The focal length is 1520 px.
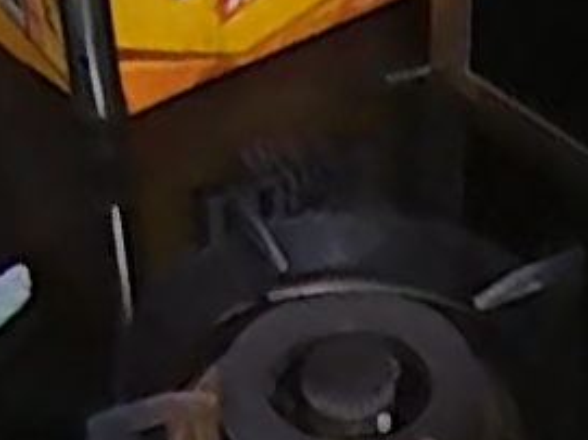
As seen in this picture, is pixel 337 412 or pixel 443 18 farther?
pixel 443 18

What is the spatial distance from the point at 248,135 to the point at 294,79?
4.8 cm

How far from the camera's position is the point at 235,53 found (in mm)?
969

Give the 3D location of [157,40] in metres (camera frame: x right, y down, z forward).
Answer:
(-0.082, -0.108, 0.917)

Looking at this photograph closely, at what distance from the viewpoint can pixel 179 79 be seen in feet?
3.116

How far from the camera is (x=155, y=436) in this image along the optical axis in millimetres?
658

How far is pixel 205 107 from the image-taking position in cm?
97.1

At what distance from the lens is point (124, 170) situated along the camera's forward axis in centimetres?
92.4

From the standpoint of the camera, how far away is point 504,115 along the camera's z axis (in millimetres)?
975

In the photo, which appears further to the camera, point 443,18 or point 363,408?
point 443,18

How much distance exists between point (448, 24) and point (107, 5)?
0.211 meters

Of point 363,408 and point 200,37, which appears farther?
point 200,37

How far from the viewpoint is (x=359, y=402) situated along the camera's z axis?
0.686 metres

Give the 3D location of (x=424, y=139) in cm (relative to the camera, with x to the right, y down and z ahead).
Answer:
(8.3, -5.1, 99.1)

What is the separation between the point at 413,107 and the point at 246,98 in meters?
0.107

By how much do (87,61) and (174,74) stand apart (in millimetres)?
95

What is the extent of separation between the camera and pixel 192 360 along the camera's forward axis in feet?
2.475

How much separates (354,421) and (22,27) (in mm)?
376

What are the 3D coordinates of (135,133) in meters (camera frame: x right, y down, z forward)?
(-0.097, -0.053, 0.930)

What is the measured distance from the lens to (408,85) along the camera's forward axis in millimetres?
972

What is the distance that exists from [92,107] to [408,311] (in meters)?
0.268
